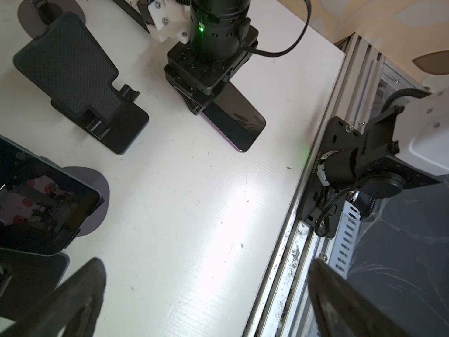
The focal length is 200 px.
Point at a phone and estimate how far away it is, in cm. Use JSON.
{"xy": [230, 112], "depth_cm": 33.4}
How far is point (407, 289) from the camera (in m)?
0.352
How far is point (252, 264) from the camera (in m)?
0.301
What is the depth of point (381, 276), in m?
0.344
